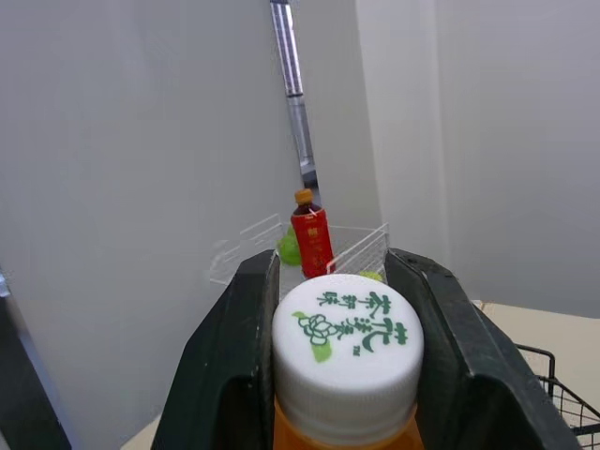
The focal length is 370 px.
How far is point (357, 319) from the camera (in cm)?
7.4
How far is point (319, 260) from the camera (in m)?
0.668
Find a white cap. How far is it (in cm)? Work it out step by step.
Position in the image: (349, 335)
Endpoints: (274, 360), (421, 360)
Span in the image = 421 − 274 = 147 px
Physical span ≈ 2.8 cm
Depth = focal length × physical span ÷ span in the image = 370 × 2.8 ÷ 147 = 7.0 cm
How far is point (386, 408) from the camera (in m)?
0.065
